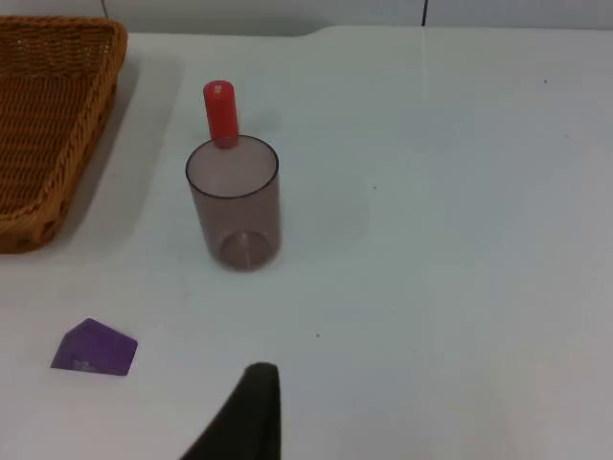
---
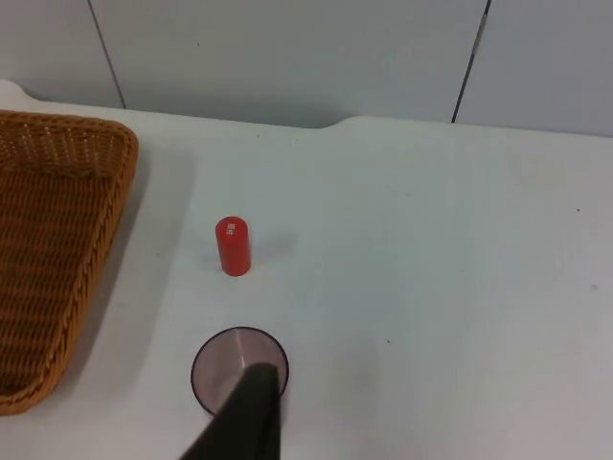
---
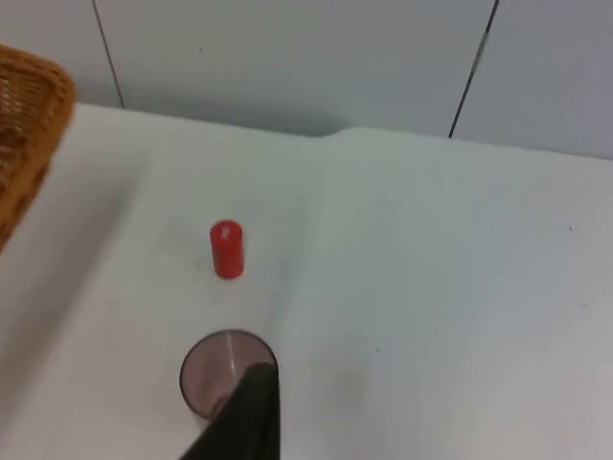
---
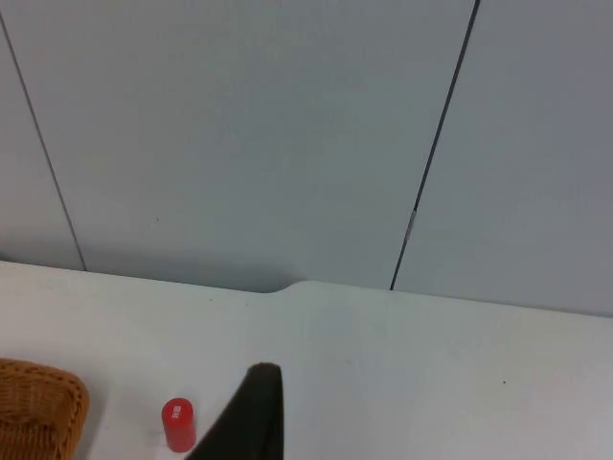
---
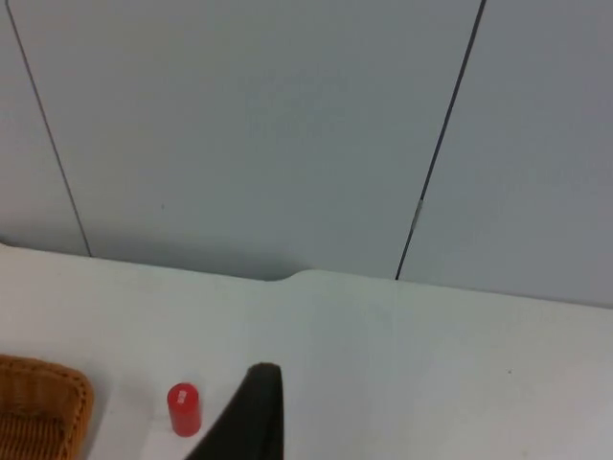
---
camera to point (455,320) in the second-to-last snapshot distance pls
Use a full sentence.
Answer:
The estimated depth of point (455,320) in the second-to-last snapshot from the camera is 28.6in.
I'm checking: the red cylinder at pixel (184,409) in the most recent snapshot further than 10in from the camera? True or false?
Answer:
true
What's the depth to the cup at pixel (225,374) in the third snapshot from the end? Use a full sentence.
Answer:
The cup at pixel (225,374) in the third snapshot from the end lies at roughly 17.4in from the camera.
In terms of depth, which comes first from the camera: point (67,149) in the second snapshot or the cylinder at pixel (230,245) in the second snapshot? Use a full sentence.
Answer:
Of the two, point (67,149) in the second snapshot and the cylinder at pixel (230,245) in the second snapshot, the one nearest the camera is the cylinder at pixel (230,245) in the second snapshot.
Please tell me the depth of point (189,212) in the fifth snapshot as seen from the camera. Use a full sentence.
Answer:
The distance between the lens and point (189,212) in the fifth snapshot is 27.4in.
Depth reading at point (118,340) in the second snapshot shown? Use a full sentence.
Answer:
Relative to the camera, point (118,340) in the second snapshot shown sits at a depth of 20.9in.
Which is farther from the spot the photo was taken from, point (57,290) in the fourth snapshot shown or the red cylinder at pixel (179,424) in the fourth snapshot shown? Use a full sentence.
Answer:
Comparing the red cylinder at pixel (179,424) in the fourth snapshot shown and point (57,290) in the fourth snapshot shown, the more distant object is point (57,290) in the fourth snapshot shown.
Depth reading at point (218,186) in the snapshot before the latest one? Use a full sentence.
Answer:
Point (218,186) in the snapshot before the latest one lies at roughly 25.3in from the camera.
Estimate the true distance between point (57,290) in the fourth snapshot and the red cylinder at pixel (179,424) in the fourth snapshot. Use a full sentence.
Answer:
From point (57,290) in the fourth snapshot to the red cylinder at pixel (179,424) in the fourth snapshot it is 10.8in.
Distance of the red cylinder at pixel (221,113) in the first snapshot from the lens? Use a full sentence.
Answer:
The camera's distance to the red cylinder at pixel (221,113) in the first snapshot comes out to 22.0in.
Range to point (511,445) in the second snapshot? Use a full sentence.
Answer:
Relative to the camera, point (511,445) in the second snapshot sits at a depth of 18.9in.
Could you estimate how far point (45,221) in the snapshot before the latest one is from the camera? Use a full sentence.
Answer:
From the lens, point (45,221) in the snapshot before the latest one is about 28.3in away.
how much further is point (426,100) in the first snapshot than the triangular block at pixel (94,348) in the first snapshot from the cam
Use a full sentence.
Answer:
The additional distance from the camera to point (426,100) in the first snapshot, beyond the triangular block at pixel (94,348) in the first snapshot, is 7.7in.
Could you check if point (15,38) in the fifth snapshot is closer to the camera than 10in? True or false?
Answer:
false
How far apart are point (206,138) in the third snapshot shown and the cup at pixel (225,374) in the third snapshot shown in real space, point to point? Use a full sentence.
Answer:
The distance of point (206,138) in the third snapshot shown from the cup at pixel (225,374) in the third snapshot shown is about 13.0in.
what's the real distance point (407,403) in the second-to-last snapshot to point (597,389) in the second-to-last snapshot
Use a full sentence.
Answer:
The estimated distance from point (597,389) in the second-to-last snapshot to point (407,403) in the second-to-last snapshot is 8.8in.
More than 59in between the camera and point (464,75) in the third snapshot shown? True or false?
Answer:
false
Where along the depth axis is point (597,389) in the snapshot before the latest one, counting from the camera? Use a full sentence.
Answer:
The range from the camera to point (597,389) in the snapshot before the latest one is 26.5in.
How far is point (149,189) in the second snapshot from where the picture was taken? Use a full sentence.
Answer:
Seen from the camera, point (149,189) in the second snapshot lies at a depth of 24.8in.
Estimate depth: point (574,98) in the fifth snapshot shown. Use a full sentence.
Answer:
Measured from the camera, point (574,98) in the fifth snapshot shown is 20.3in away.
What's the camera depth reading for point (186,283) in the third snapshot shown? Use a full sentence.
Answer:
Seen from the camera, point (186,283) in the third snapshot shown lies at a depth of 22.2in.
